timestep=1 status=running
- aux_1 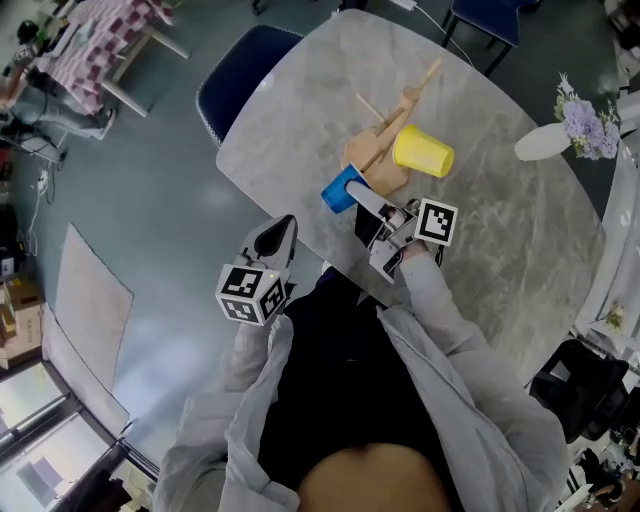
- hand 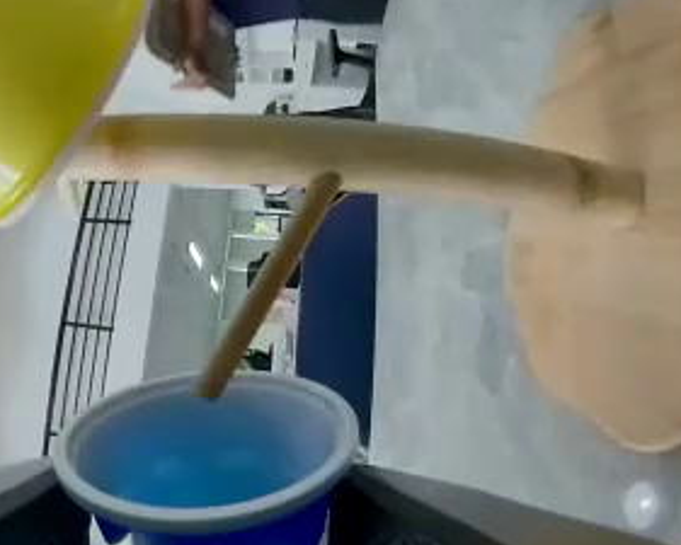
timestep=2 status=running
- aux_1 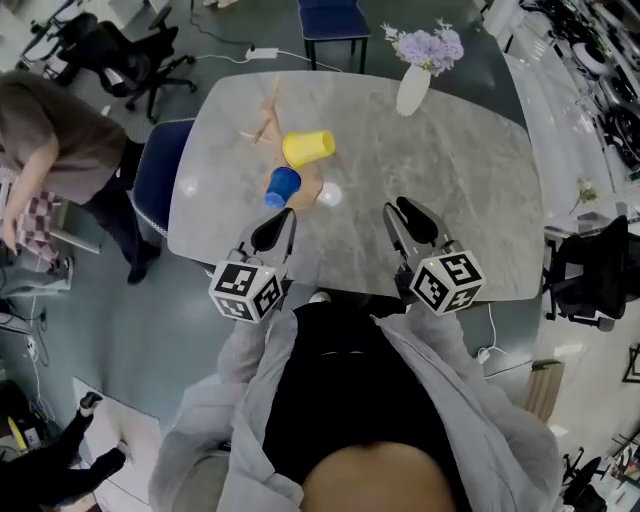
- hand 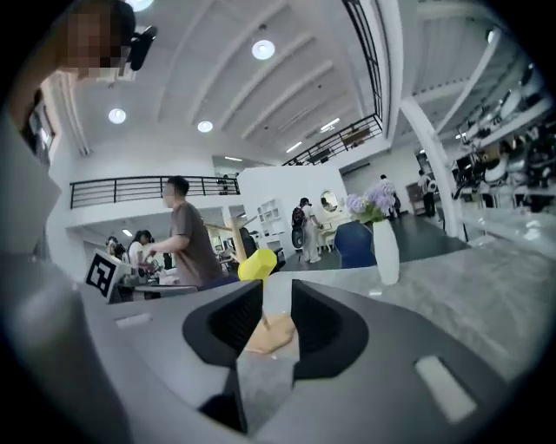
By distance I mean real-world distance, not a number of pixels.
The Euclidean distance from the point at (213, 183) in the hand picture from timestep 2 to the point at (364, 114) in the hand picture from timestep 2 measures 7626 mm.
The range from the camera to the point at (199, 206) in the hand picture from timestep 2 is 4135 mm.
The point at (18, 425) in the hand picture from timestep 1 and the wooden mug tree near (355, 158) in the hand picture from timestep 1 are 5771 mm apart.
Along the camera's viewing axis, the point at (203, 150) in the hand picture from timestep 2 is 4809 mm out.
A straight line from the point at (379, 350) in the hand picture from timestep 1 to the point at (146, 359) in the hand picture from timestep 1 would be 4323 mm long.
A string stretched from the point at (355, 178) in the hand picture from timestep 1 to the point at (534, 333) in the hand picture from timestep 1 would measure 131 mm.
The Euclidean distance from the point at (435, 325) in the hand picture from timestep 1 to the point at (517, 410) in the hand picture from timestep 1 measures 127 mm.
